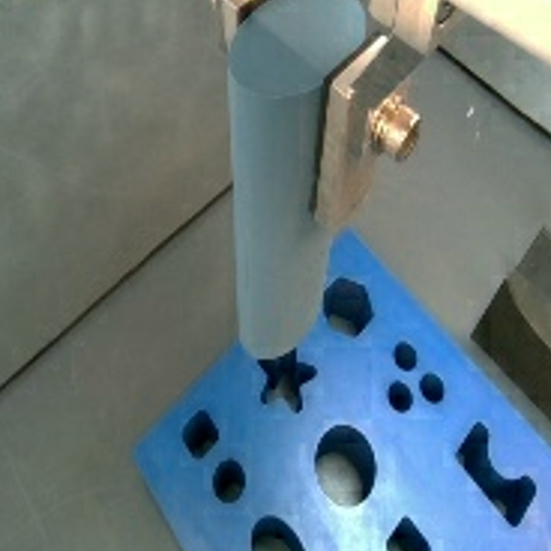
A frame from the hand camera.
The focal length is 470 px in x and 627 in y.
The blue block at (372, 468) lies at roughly 35 cm from the camera.
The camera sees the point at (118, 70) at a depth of 42 cm.
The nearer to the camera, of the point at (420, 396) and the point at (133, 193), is the point at (420, 396).
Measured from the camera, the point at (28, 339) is 40 cm away.
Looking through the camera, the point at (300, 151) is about 13 cm away.
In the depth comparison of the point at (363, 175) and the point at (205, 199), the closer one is the point at (363, 175).
